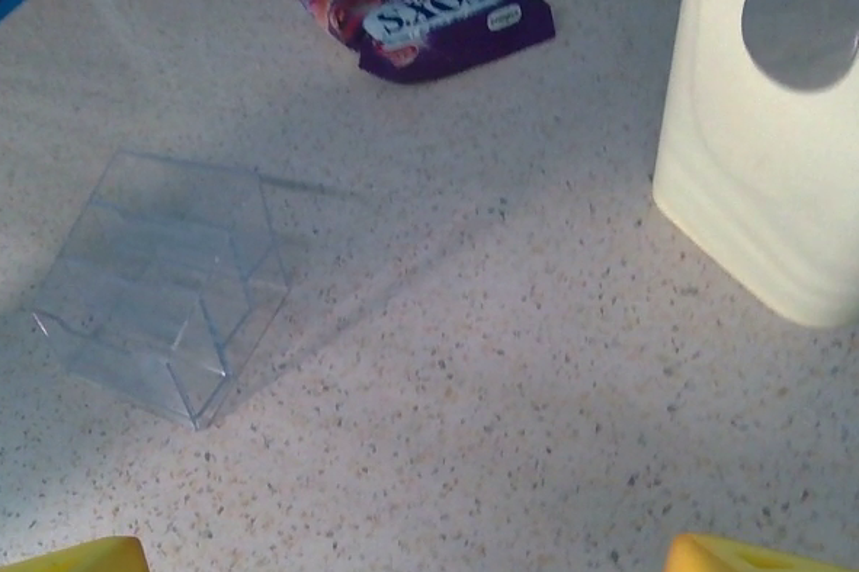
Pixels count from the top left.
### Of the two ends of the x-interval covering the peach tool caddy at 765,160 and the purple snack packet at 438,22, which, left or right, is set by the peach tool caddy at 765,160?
Right

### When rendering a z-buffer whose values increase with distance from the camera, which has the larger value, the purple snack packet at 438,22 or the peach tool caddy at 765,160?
The purple snack packet

